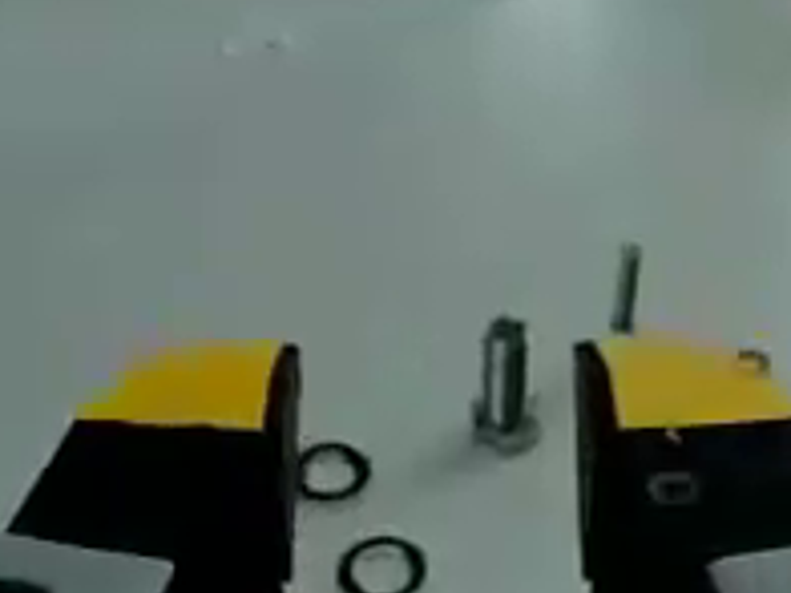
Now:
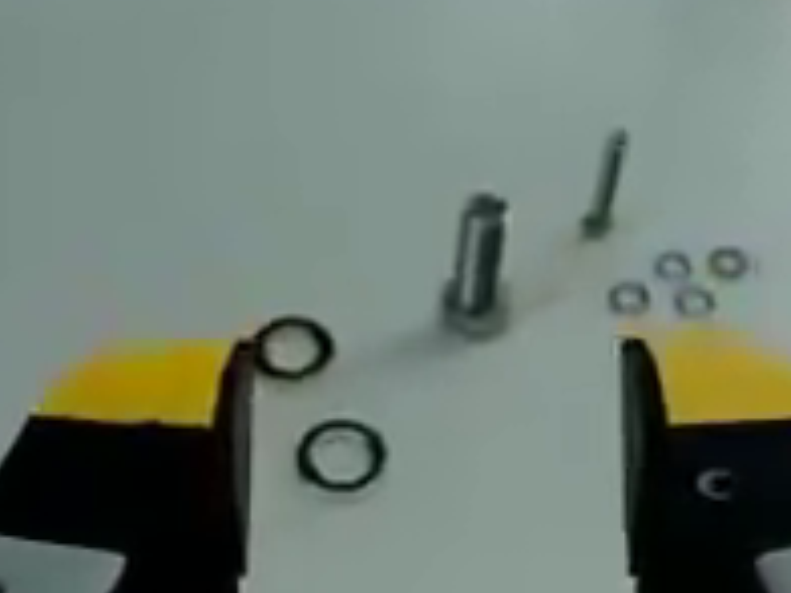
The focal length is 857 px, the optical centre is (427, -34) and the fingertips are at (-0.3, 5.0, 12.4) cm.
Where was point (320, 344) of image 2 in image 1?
[357, 467]
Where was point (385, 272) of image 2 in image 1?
[415, 390]
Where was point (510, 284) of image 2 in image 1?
[536, 400]
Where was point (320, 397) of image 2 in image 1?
[359, 515]
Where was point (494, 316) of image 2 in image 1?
[523, 431]
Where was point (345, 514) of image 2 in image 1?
out of view
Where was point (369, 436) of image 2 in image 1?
[408, 550]
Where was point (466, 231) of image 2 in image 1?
[490, 352]
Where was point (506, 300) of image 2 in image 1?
[533, 415]
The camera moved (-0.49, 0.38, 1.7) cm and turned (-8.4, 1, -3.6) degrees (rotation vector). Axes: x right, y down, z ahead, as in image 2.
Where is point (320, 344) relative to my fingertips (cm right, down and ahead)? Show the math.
Match in image 1: (357, 467)
Lens distortion: too large to triangulate
Depth: about 33.7 cm
Right of the camera: about -4.5 cm
Down from the camera: about 16.1 cm
From the fingertips = (right, down, depth) - fingertips = (-4.5, 16.1, 33.7) - (-0.3, 5.0, 12.4) = (-4.2, 11.1, 21.3) cm
Between the fingers? no
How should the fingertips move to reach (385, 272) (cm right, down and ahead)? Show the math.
Match in image 1: (415, 390)
Lens distortion: too large to triangulate
Depth: about 37.7 cm
Right of the camera: about -1.9 cm
Down from the camera: about 14.1 cm
From the fingertips = (right, down, depth) - fingertips = (-1.9, 14.1, 37.7) - (-0.3, 5.0, 12.4) = (-1.6, 9.1, 25.3) cm
Between the fingers? no
